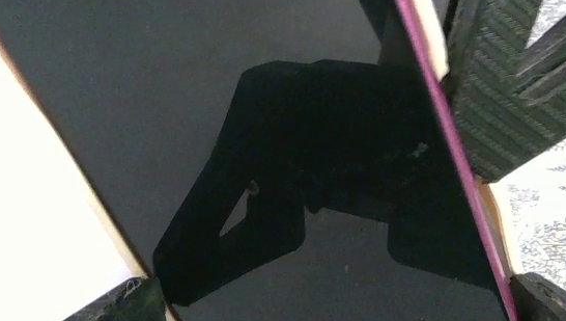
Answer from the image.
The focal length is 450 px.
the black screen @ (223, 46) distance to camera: 0.08 m
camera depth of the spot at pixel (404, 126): 0.08 m
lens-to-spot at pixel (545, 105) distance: 0.07 m
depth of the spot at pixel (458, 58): 0.07 m
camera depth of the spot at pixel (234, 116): 0.08 m
